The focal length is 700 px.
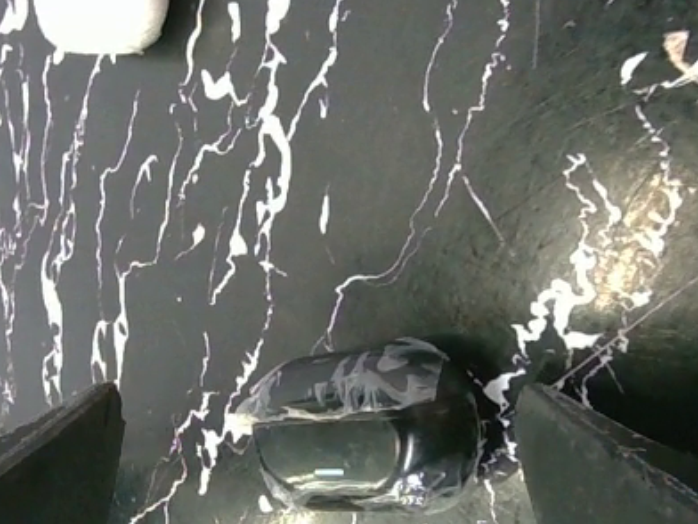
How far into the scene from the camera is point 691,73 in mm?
128

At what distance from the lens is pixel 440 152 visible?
165mm

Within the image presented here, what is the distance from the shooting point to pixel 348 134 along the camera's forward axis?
0.605 feet

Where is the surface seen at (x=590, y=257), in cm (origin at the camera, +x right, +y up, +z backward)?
(4.8, 0.1, -14.2)

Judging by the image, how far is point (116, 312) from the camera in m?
0.27

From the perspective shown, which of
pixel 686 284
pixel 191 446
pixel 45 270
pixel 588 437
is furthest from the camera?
pixel 45 270

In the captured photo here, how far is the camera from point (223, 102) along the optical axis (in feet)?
0.72

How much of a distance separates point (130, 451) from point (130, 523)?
3.2cm

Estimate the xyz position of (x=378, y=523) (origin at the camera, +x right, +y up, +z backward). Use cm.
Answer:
(0.8, -7.0, -18.4)

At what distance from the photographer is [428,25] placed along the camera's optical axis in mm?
165

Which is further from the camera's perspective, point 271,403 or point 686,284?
point 271,403

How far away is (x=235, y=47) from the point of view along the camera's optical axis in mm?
213

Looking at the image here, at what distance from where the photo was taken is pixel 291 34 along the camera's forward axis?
197 millimetres

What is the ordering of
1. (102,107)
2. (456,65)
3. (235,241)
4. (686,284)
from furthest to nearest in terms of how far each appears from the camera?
1. (102,107)
2. (235,241)
3. (456,65)
4. (686,284)

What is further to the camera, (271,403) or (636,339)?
(271,403)

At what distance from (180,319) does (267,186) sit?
2.59 inches

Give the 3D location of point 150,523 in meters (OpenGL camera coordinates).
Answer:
(-0.079, -0.103, -0.266)

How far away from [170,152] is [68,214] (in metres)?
0.08

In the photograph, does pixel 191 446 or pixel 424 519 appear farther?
pixel 191 446

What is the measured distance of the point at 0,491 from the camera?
0.295ft

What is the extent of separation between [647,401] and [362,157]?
8.9 cm

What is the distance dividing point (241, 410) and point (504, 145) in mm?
121

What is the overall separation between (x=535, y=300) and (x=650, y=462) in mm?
58
